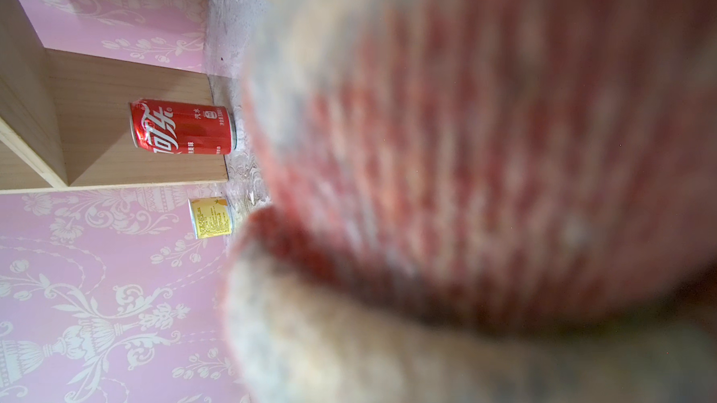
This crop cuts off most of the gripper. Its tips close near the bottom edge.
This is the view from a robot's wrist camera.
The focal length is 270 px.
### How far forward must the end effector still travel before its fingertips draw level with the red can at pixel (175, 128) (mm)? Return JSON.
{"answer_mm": 314}

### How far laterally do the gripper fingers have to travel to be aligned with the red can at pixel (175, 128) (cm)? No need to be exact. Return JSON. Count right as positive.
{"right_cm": -28}

